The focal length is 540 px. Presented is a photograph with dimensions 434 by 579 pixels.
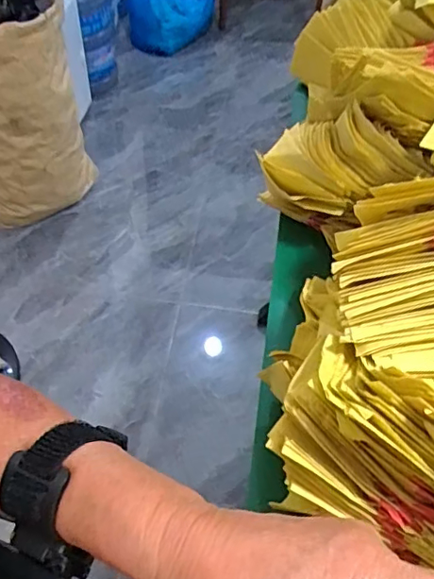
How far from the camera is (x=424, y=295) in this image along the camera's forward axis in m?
0.421

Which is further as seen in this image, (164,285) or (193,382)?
(164,285)

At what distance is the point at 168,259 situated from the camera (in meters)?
1.764

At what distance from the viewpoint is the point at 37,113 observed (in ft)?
4.942

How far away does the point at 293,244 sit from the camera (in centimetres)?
79.1

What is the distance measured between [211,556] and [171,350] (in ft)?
4.474

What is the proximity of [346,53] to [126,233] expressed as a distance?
1.257 metres

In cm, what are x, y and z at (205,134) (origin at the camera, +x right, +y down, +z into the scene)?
(-5.4, -58.3, 217.8)

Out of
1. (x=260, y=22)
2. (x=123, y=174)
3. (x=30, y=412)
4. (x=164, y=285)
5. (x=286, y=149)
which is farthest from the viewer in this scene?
(x=260, y=22)

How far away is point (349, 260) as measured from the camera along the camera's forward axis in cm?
46.0

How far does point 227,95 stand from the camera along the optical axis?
233.6cm

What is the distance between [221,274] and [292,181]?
100.9 centimetres

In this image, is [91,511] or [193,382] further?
[193,382]

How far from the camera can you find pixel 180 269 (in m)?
1.734

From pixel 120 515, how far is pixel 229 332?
1.351 meters

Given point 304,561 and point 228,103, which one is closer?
point 304,561

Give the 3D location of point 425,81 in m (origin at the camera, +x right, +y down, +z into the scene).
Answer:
(0.209, -0.208, 0.612)

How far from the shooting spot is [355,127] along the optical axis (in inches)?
26.06

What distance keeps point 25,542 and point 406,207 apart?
373 millimetres

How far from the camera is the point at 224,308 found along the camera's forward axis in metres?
1.645

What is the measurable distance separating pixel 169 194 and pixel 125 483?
1.798 m

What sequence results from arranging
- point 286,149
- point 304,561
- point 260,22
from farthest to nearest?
point 260,22, point 286,149, point 304,561

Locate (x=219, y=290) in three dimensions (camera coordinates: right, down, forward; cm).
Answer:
(0.3, 0.7, 168.5)
